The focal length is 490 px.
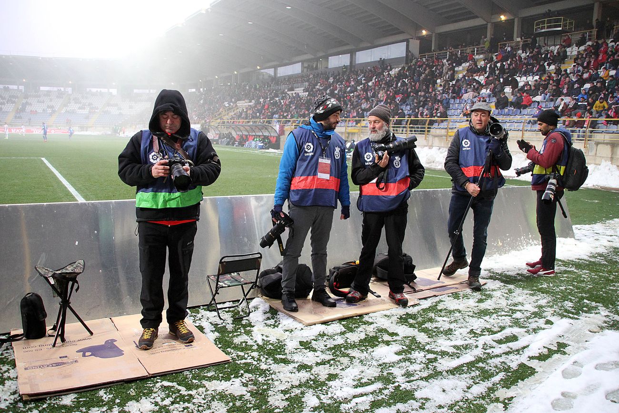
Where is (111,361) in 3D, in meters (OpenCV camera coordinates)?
(-1.36, 1.06, 3.38)

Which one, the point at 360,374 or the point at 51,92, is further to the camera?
the point at 51,92

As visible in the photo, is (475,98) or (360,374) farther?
(475,98)

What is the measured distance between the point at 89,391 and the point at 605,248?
725 cm

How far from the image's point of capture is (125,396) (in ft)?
9.73

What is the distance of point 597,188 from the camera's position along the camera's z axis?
15.5 m

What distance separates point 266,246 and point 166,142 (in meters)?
1.70

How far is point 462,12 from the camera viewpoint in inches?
1198

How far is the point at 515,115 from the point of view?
2183 cm

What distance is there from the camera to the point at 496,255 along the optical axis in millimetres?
6906

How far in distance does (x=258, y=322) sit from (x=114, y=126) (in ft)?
222

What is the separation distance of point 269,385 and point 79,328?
1774 mm

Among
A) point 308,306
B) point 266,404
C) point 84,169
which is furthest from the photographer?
point 84,169

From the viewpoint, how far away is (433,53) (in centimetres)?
3272

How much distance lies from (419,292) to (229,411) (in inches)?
117

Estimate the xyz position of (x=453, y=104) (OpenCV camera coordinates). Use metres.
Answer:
(7.64, -5.45, 26.25)

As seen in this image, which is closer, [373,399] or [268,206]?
[373,399]

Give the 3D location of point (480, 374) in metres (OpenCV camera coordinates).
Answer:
(1.17, 1.14, 3.36)

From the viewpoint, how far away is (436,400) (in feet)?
9.82

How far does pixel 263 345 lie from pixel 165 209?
4.15ft

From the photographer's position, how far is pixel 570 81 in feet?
68.4

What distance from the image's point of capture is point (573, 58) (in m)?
23.0

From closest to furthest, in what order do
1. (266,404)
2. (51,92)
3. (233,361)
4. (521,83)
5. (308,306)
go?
(266,404) → (233,361) → (308,306) → (521,83) → (51,92)
